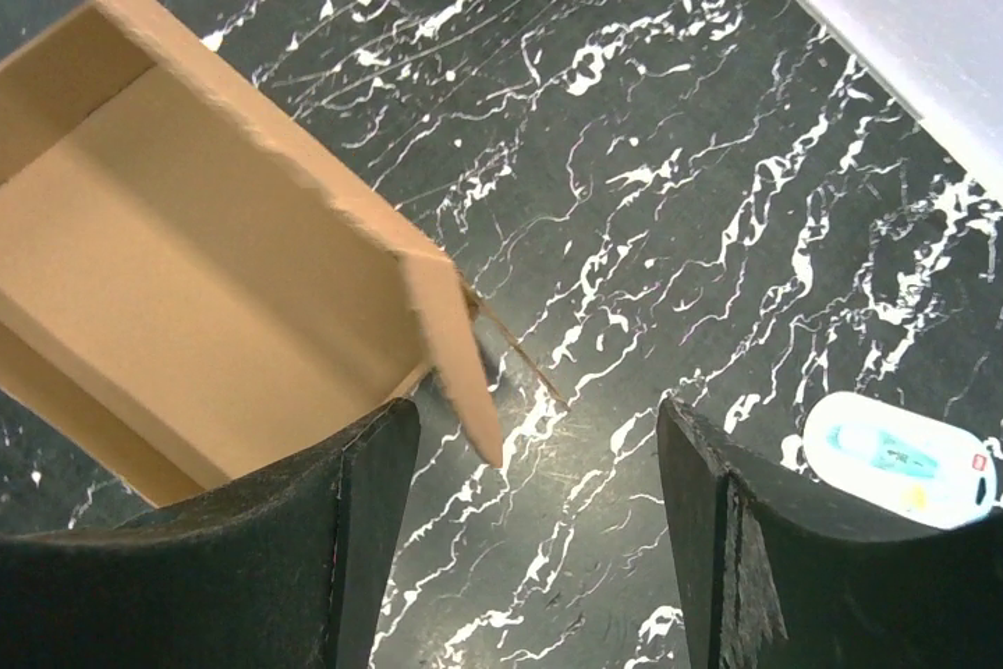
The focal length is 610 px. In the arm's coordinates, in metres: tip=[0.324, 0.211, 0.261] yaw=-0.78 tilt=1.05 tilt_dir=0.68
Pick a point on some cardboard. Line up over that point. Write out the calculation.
Cardboard: at (218, 300)
Where the gripper would land: (478, 431)
Gap right in the picture: about -0.159 m
Gap up in the picture: about 0.079 m
Picture right, in the arm's axes = (cos(yaw), sin(yaw)) = (cos(-0.78), sin(-0.78)) = (0.711, -0.703)
Picture up, in the arm's axes = (-sin(yaw), cos(yaw)) = (0.703, 0.711)
Move = gap right * picture right + gap up * picture up = -0.159 * (0.711, -0.703) + 0.079 * (0.703, 0.711) = (-0.058, 0.168) m
Target = tip + move = (0.324, 0.211) + (-0.058, 0.168) = (0.266, 0.379) m
Length of the move = sqrt((-0.058)^2 + 0.168^2) = 0.178 m
Already lined up (within 0.02 m)? 0.178 >= 0.02, so no
